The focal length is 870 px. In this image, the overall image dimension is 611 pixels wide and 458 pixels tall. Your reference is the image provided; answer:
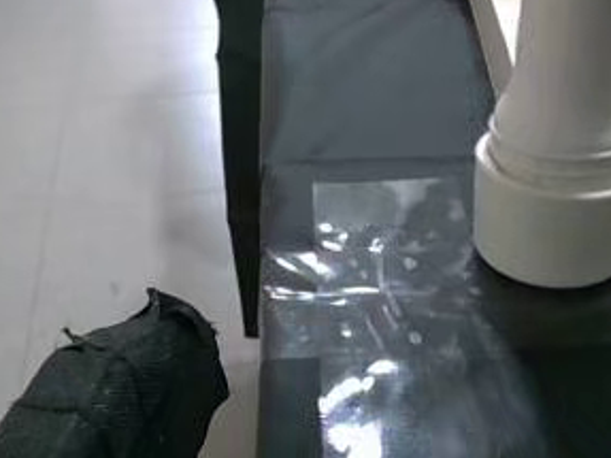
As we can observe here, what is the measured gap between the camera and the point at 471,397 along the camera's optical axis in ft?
0.764

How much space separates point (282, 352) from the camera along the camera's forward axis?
0.832 feet

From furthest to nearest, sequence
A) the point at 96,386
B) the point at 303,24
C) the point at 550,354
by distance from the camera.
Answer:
the point at 303,24 → the point at 550,354 → the point at 96,386

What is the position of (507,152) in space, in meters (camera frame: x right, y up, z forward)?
(0.060, 0.023, 0.257)

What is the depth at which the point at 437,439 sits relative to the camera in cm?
22.1

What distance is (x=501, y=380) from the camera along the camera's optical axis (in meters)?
0.238

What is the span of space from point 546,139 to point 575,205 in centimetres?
2.2

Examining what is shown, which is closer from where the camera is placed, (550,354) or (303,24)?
(550,354)

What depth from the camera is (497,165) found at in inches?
10.36

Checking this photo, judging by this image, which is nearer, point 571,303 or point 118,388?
point 118,388

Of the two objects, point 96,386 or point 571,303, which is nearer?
point 96,386

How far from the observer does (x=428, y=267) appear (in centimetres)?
28.5

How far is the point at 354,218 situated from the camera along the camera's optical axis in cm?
31.2

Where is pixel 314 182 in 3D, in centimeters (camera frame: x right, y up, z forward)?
(0.3, 1.8, 33.6)

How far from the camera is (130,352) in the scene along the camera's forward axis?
0.084 m

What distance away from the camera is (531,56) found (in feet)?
0.800

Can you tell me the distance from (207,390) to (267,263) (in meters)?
0.197

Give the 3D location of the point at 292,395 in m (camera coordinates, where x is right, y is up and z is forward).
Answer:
(-0.003, -0.044, 0.238)

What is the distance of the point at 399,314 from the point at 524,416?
2.14 inches

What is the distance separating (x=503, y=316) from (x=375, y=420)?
58 mm

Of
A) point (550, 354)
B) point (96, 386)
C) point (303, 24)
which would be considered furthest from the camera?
point (303, 24)
